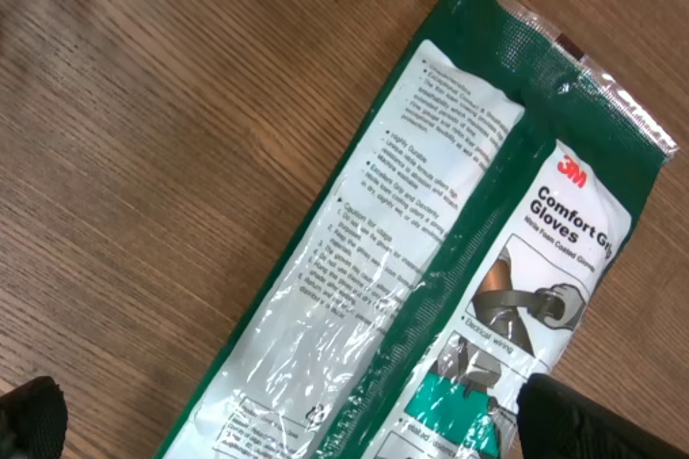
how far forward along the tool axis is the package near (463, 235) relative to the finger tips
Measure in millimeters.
92
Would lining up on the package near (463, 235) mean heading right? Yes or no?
yes
